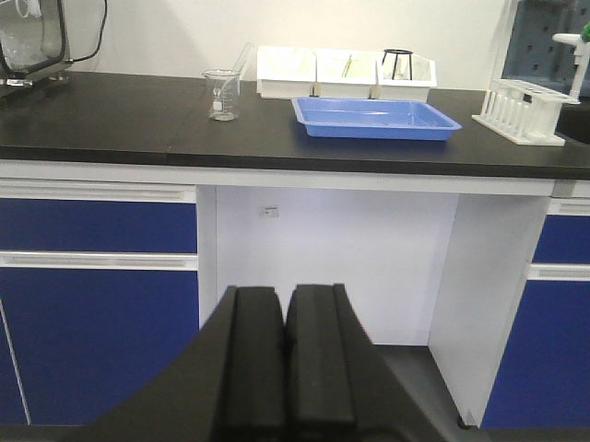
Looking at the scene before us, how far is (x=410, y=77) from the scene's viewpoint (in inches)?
51.33

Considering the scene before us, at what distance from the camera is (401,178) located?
2.674ft

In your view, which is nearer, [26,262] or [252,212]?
[26,262]

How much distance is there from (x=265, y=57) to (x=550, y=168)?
2.494 feet

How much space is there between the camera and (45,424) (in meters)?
1.034

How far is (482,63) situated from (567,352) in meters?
0.890

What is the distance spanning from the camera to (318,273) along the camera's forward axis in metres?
1.323

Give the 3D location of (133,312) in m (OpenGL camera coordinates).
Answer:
(-0.308, -0.222, -0.919)

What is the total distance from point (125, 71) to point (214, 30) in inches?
12.19

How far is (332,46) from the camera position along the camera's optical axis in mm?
1416

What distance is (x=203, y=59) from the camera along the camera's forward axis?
1425 millimetres

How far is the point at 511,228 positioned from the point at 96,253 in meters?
0.849

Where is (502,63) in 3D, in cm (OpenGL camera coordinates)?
(68.0, 44.0, -143.5)

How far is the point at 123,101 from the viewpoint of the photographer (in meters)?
1.085

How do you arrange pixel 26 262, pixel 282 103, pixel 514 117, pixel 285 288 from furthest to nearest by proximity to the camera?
pixel 285 288 > pixel 282 103 > pixel 514 117 > pixel 26 262

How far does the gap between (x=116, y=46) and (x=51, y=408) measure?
1.016 metres

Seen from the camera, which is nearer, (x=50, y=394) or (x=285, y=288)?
(x=50, y=394)

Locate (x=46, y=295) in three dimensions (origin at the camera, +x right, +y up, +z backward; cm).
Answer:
(-46.9, -18.1, -89.5)

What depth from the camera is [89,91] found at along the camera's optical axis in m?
1.165

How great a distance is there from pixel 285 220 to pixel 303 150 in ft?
1.476

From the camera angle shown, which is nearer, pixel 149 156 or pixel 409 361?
pixel 149 156

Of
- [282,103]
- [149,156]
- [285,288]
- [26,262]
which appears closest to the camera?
[149,156]

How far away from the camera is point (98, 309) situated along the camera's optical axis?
35.95 inches
